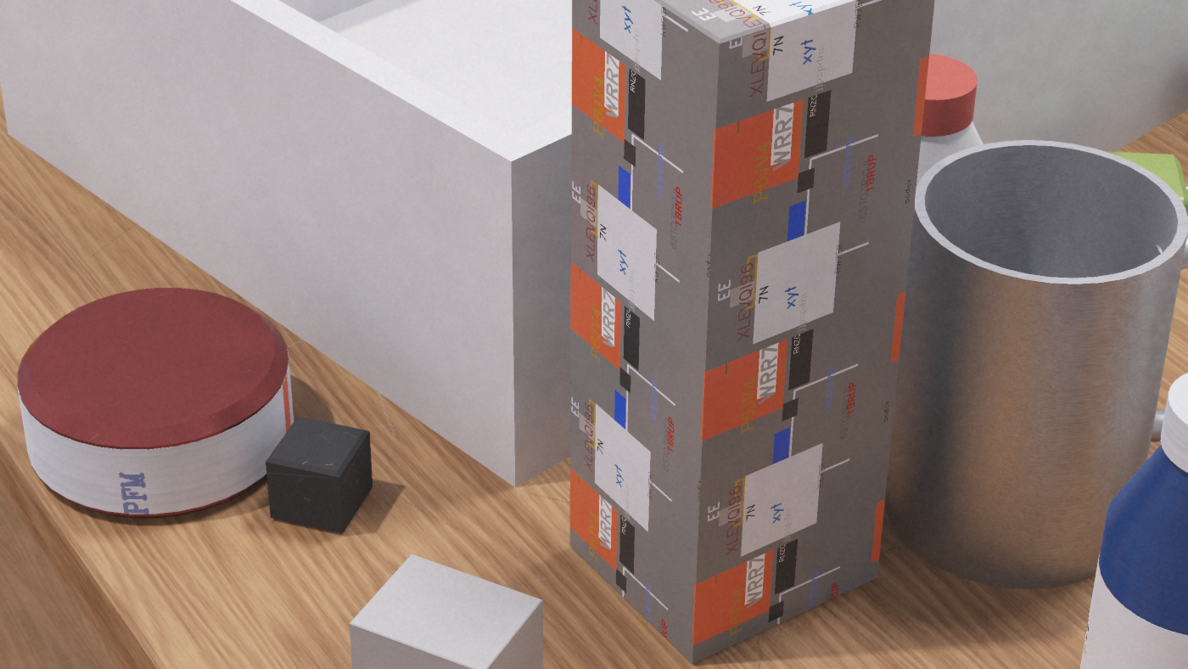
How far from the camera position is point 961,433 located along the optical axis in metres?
0.702

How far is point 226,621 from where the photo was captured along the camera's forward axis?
711 mm

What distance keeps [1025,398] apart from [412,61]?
0.383m

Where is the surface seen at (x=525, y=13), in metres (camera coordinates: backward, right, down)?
(-1.024, -0.029, -0.137)

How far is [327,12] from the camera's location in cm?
101.6

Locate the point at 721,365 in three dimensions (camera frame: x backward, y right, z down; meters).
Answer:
(-0.639, 0.034, 0.008)

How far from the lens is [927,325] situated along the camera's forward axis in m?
0.697

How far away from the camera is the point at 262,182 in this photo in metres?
0.808

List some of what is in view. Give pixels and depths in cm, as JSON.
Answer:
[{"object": "block", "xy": [319, 475], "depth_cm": 73.2}]

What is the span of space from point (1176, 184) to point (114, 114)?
1.262ft

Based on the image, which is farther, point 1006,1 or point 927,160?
point 1006,1

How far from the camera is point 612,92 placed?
2.069ft

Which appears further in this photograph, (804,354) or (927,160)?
(927,160)

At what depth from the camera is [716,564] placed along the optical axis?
680 millimetres

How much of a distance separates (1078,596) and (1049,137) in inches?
9.24

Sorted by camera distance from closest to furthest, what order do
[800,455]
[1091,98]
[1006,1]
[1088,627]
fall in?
[1088,627] < [800,455] < [1006,1] < [1091,98]

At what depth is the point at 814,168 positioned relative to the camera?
2.040 feet

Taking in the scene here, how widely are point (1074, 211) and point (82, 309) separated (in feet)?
1.042
